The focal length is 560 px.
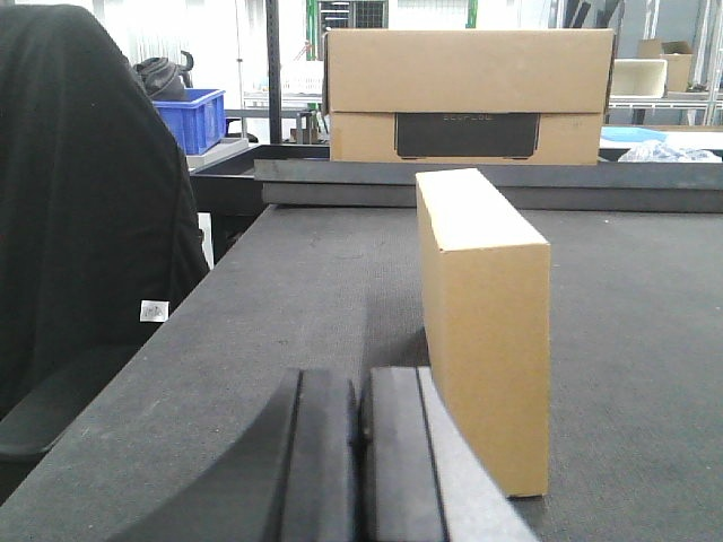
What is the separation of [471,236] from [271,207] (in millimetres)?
701

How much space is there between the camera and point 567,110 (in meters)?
0.92

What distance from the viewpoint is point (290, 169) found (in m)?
0.94

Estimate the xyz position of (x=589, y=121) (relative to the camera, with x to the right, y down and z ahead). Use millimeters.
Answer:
(398, -209, 931)

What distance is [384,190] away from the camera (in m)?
0.93

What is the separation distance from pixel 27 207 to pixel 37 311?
160 mm

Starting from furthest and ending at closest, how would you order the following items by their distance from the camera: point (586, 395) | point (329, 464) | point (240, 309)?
1. point (240, 309)
2. point (586, 395)
3. point (329, 464)

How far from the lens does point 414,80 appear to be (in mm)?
916

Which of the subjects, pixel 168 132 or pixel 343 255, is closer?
pixel 343 255

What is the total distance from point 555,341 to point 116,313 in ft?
2.20

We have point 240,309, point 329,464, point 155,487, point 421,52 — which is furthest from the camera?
point 421,52

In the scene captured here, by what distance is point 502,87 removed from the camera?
0.91 meters

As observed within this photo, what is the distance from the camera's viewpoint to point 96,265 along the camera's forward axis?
34.22 inches

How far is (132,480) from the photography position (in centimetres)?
32.9

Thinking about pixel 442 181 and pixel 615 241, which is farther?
pixel 615 241

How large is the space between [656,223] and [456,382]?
0.71 m

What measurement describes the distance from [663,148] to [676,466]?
0.95 meters

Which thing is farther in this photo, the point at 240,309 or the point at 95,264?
the point at 95,264

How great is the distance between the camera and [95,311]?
2.868ft

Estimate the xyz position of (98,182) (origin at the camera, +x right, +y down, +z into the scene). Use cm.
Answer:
(-38.0, -9.9, 85.6)

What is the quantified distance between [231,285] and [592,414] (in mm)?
388

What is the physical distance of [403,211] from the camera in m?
0.92

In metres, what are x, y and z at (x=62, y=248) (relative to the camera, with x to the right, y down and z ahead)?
(-0.435, 0.003, 0.857)
